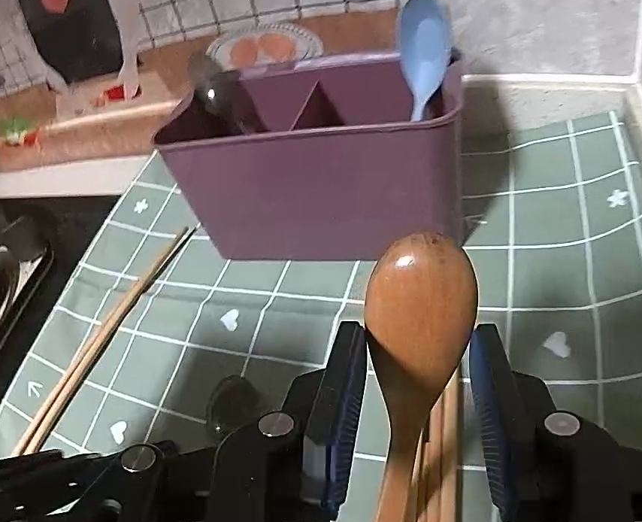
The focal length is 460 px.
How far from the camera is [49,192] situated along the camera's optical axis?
20.51 inches

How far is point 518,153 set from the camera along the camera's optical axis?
12.70 inches

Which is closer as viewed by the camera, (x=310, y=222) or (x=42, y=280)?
(x=310, y=222)

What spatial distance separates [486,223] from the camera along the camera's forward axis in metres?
0.296

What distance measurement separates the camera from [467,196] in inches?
12.46

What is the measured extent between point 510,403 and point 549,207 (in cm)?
24.1

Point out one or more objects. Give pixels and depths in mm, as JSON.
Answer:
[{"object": "purple utensil holder", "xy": [337, 187], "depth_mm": 259}, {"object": "metal spoon", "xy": [213, 93], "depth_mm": 302}, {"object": "wooden spoon", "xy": [419, 330], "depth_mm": 118}, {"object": "blue spoon", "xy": [423, 53], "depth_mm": 247}]

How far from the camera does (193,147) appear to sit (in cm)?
26.1

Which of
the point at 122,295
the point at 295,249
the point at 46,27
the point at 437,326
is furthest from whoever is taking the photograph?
the point at 46,27

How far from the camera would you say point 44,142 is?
0.552 m

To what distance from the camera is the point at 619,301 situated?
215mm

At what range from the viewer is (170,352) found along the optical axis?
29.7 cm

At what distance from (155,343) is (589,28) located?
384mm

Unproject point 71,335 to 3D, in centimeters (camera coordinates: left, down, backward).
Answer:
(20.2, 6.2, -33.0)

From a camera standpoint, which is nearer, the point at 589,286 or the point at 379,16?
the point at 589,286

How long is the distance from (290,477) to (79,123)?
0.565 metres

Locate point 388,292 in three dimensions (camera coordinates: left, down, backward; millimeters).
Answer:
(-18, 8, -122)

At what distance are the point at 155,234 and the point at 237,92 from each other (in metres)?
0.151
